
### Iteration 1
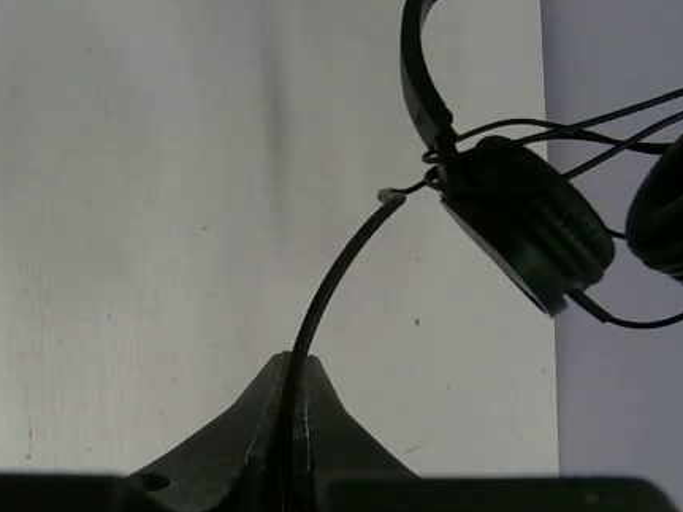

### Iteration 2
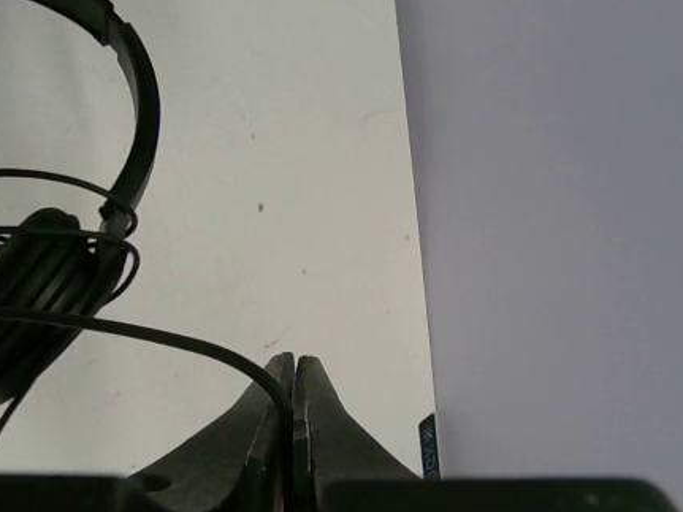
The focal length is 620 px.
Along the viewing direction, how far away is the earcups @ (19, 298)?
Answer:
8.3 inches
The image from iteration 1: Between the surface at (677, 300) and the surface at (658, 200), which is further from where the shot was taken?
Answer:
The surface at (677, 300)
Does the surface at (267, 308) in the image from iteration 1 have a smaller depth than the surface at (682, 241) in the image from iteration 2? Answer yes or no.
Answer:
Yes
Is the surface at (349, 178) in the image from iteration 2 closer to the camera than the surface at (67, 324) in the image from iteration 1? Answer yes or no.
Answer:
No
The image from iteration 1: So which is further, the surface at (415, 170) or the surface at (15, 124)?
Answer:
The surface at (415, 170)
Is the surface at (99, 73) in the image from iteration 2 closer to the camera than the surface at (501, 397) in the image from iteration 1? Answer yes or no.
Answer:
Yes
